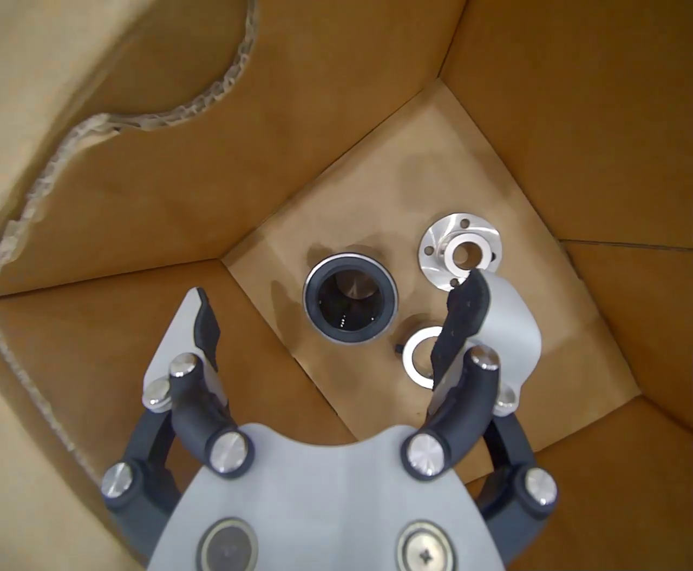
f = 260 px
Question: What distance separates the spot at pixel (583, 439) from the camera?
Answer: In camera coordinates, the spot at pixel (583, 439) has a depth of 18.5 cm.

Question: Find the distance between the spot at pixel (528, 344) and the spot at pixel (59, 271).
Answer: The spot at pixel (528, 344) and the spot at pixel (59, 271) are 18.6 cm apart.

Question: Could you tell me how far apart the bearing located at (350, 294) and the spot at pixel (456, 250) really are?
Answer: Measured in 3D, the distance from the bearing located at (350, 294) to the spot at pixel (456, 250) is 8.6 cm.

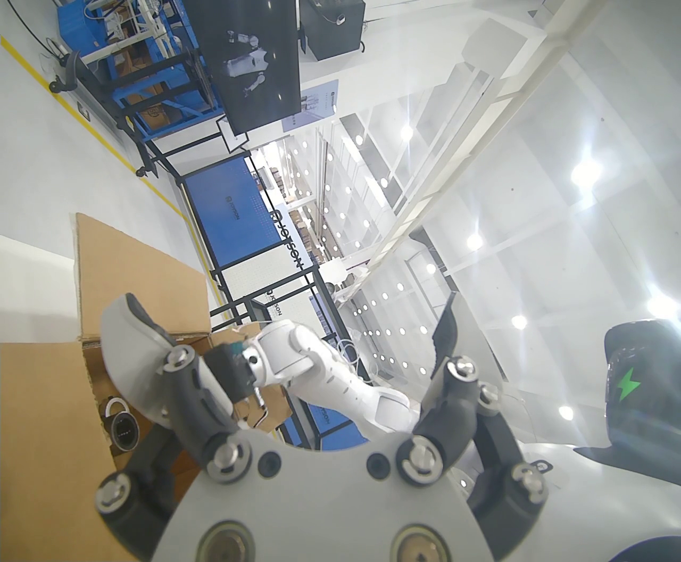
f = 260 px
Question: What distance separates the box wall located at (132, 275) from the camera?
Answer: In camera coordinates, the box wall located at (132, 275) has a depth of 28.8 cm.

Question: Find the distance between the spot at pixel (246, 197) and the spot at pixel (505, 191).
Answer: The spot at pixel (246, 197) and the spot at pixel (505, 191) are 426.6 cm apart.

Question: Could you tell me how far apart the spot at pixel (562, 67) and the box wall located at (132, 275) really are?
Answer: Measured in 3D, the distance from the spot at pixel (562, 67) to the box wall located at (132, 275) is 562.7 cm.

